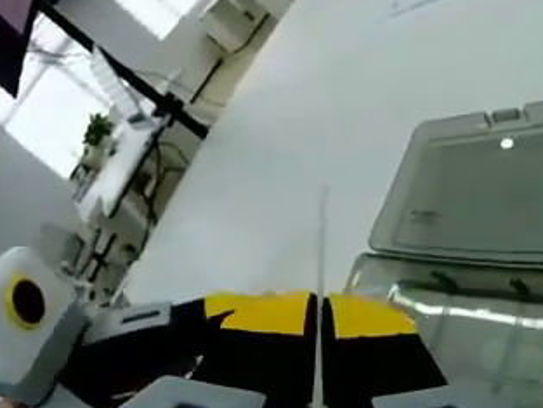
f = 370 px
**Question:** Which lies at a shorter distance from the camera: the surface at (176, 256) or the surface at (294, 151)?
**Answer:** surface at (294, 151)

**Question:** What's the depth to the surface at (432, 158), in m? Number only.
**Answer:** 0.26

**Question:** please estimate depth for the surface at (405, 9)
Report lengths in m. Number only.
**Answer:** 0.45

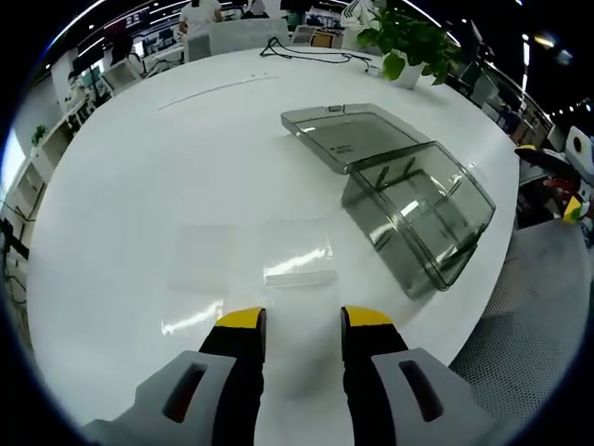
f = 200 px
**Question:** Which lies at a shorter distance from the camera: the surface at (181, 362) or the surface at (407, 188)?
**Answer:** surface at (181, 362)

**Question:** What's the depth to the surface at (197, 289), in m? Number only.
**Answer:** 0.13

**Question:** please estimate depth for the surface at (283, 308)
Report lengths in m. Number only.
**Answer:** 0.13

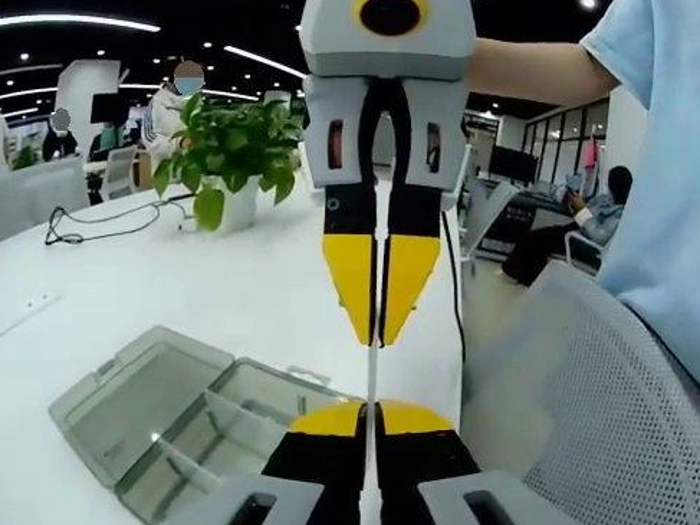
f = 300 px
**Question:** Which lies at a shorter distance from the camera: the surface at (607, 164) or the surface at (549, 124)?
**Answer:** surface at (607, 164)

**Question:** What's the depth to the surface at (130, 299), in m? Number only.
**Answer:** 0.35

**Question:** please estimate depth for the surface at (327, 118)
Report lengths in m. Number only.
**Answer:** 0.13

